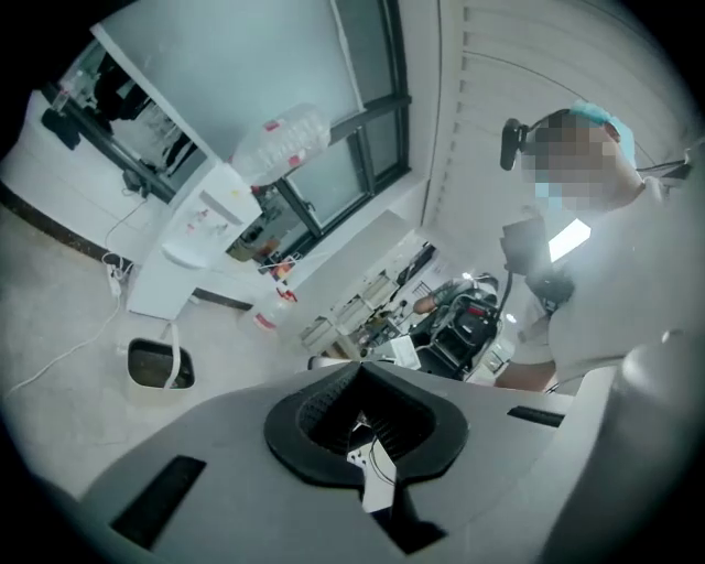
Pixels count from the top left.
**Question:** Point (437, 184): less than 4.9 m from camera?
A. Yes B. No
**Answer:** A

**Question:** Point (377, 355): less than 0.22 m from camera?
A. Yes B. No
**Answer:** B

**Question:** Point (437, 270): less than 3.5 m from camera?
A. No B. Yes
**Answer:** A

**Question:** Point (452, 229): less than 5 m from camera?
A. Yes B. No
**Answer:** A

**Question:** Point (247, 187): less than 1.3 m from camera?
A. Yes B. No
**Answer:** A

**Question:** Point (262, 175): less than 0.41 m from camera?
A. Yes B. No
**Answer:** B

